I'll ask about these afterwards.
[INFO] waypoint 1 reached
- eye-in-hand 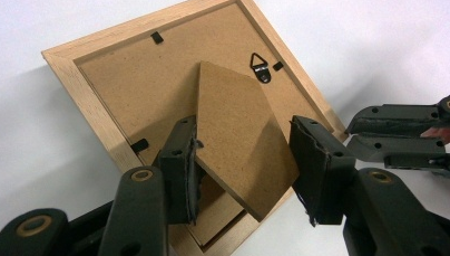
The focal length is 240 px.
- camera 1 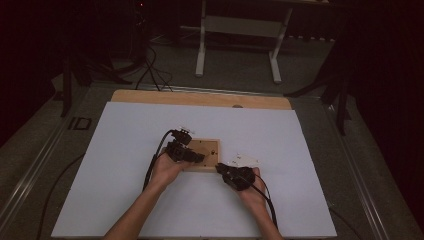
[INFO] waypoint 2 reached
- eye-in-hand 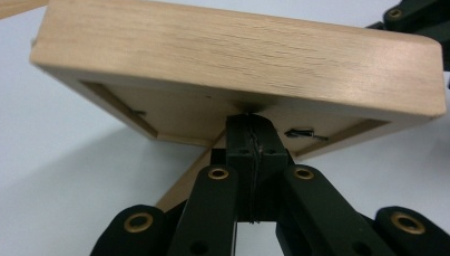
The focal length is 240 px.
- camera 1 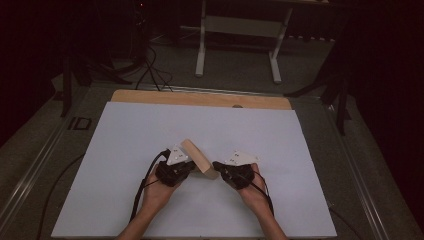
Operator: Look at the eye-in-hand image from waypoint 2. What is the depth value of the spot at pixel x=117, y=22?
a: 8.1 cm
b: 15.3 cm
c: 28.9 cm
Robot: a
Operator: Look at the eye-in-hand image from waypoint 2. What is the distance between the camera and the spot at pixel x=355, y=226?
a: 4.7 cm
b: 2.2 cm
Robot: a
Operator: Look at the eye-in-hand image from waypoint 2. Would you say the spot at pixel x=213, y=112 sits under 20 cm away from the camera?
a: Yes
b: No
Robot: a
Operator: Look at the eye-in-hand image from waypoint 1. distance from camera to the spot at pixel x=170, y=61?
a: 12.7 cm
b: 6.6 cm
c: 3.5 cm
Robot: a
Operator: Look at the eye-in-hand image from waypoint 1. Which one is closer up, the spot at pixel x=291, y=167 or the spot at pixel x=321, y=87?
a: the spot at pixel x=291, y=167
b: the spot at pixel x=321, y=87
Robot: a
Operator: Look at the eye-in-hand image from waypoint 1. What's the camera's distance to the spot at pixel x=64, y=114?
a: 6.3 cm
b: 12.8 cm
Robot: b
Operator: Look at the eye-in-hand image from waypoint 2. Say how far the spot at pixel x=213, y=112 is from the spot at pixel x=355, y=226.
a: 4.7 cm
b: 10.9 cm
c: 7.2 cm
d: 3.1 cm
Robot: c
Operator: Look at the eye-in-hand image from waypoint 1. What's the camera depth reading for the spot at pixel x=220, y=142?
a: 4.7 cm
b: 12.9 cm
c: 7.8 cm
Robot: c
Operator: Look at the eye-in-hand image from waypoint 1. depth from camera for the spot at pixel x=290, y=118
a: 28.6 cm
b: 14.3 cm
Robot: b
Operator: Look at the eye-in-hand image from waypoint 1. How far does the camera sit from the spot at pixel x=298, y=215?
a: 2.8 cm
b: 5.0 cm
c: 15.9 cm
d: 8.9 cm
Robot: c
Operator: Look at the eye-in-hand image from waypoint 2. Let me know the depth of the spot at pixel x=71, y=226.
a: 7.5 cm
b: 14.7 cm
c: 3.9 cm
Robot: b
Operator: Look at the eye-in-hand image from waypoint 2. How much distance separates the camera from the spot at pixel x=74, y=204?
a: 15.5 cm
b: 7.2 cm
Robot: a
